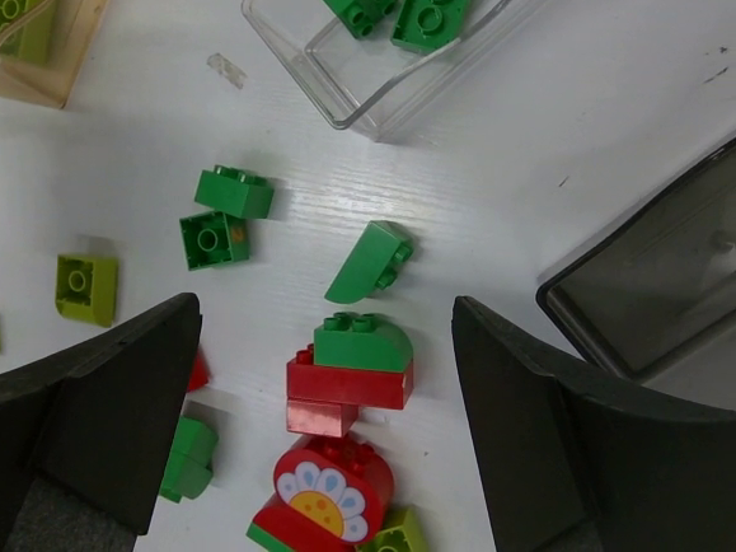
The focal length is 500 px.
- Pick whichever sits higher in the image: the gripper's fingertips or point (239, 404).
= the gripper's fingertips
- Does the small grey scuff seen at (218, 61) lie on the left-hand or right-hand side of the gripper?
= left
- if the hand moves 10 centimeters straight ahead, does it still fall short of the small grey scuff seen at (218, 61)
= yes
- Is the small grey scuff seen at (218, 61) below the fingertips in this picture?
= no
